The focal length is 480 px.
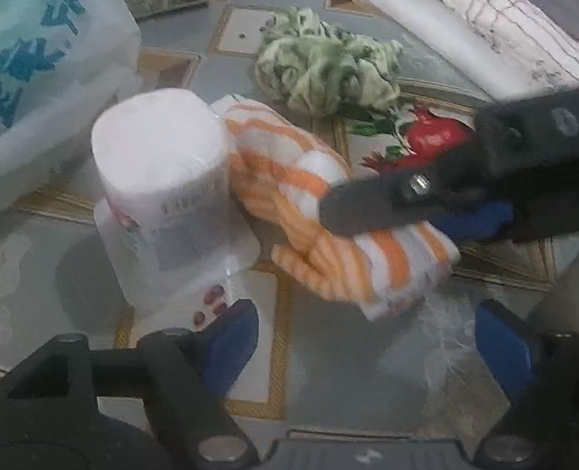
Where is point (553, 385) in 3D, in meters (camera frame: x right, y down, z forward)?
(0.046, 0.028, 0.074)

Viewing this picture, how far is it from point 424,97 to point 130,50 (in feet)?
0.57

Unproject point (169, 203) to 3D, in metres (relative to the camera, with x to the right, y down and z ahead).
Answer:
(-0.039, -0.010, 0.151)

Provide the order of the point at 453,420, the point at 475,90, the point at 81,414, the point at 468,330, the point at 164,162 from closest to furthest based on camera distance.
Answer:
the point at 81,414, the point at 164,162, the point at 453,420, the point at 468,330, the point at 475,90

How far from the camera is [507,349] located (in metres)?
0.11

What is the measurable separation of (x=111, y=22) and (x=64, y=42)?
31 mm

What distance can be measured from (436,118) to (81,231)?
20.4cm

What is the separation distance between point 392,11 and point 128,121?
0.840 feet

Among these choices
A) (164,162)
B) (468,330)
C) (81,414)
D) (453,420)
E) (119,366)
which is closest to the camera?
(81,414)

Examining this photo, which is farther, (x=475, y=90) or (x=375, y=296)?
(x=475, y=90)

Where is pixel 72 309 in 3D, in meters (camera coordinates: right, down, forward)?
(-0.089, 0.031, 0.181)

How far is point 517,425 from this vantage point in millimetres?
65

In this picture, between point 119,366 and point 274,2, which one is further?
point 274,2

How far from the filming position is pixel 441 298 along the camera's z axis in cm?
20.3

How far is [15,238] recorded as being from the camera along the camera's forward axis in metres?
0.20

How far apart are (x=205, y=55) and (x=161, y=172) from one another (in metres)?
0.17

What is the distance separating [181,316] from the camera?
0.19 meters

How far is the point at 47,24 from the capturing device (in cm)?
17.8

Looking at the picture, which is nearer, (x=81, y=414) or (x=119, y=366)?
(x=81, y=414)

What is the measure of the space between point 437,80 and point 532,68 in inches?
2.51

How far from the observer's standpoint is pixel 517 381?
0.325 feet

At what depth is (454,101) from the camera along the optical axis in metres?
0.29

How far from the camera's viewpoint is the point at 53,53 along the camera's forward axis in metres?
0.18
